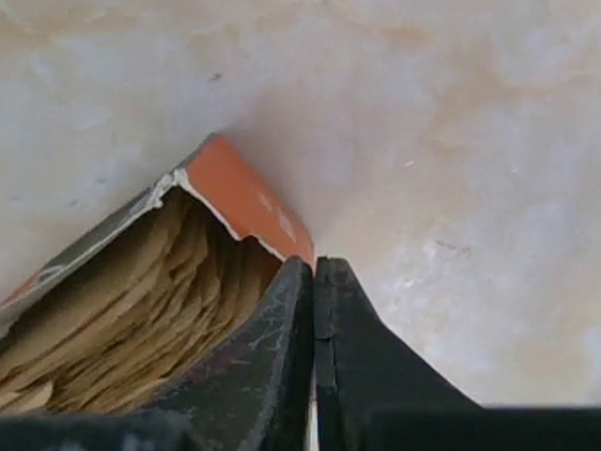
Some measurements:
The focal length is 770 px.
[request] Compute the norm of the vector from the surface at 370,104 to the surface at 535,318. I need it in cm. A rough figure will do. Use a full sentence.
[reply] Taking depth into account, the surface at 370,104 and the surface at 535,318 are 10 cm apart.
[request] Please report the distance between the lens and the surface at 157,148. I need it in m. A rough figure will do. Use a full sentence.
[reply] The surface at 157,148 appears at a camera distance of 0.27 m.
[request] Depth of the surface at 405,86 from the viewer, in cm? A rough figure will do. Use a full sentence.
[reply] The distance between the lens and the surface at 405,86 is 27 cm.
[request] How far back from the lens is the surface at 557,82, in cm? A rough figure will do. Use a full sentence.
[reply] The depth of the surface at 557,82 is 27 cm.
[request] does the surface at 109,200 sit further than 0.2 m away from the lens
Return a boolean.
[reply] true
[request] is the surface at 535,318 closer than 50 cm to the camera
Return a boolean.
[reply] true
